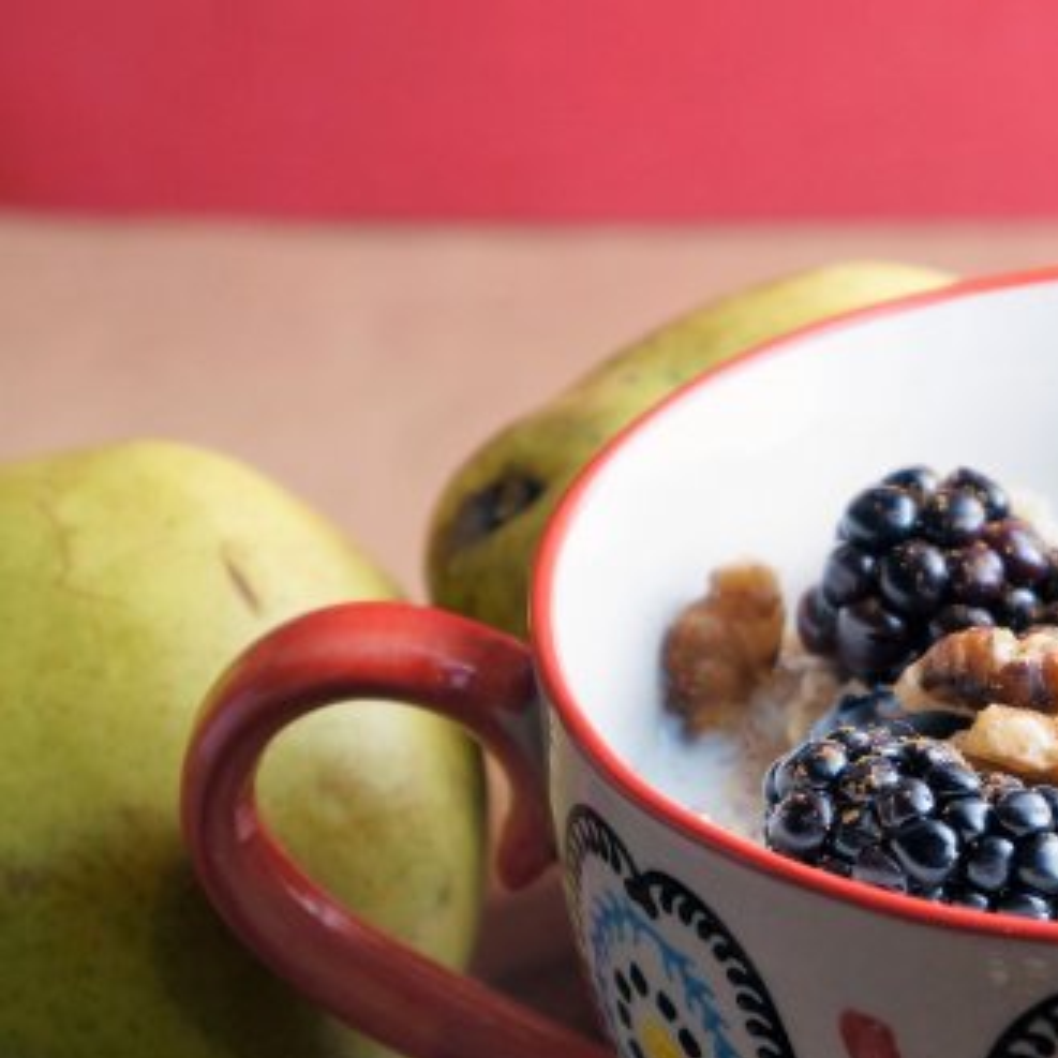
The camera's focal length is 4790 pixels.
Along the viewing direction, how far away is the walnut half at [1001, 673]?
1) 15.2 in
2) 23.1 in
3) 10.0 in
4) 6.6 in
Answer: 1) 15.2 in
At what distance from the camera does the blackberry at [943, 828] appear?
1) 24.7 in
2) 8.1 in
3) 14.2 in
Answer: 3) 14.2 in
